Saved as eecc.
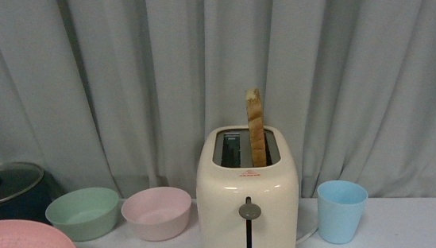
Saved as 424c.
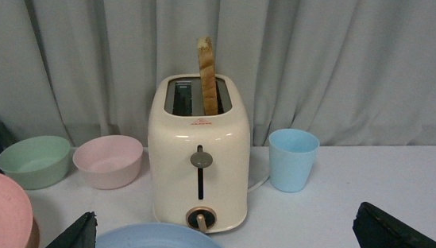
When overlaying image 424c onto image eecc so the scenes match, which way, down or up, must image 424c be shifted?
down

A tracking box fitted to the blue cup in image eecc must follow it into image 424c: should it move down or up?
up

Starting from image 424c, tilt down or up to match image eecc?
up

